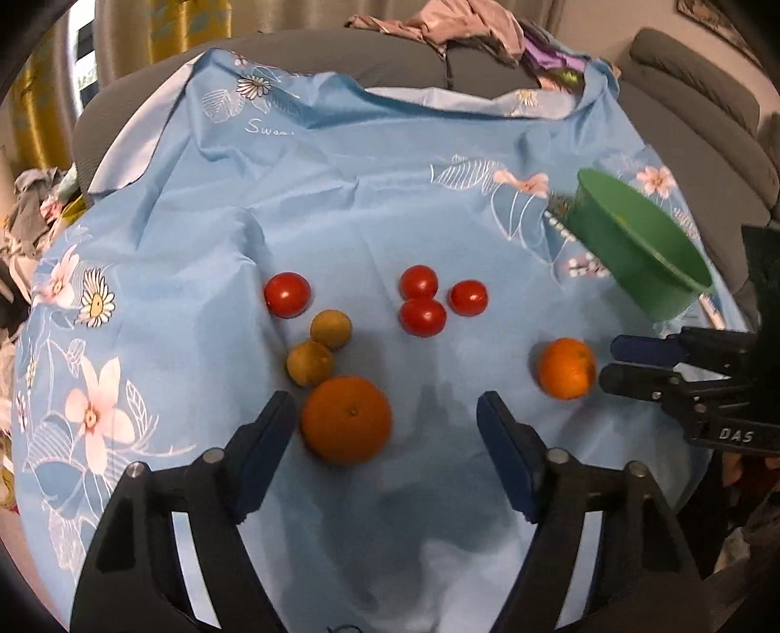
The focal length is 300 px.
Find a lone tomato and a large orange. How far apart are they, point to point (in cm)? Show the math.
Lone tomato: at (286, 294), depth: about 18.3 cm
Large orange: at (346, 418), depth: about 12.6 cm
Offset in the image plane: about 7.6 cm
Depth offset = 18.3 - 12.6 = 5.7 cm
Straight-line distance = sqrt(offset in the image plane^2 + depth offset^2) = sqrt(7.6^2 + 5.7^2) = 9.5 cm
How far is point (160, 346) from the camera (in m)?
0.165
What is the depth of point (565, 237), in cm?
24.2
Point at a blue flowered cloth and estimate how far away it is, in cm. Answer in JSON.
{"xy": [342, 204], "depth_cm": 25.8}
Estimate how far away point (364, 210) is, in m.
0.268
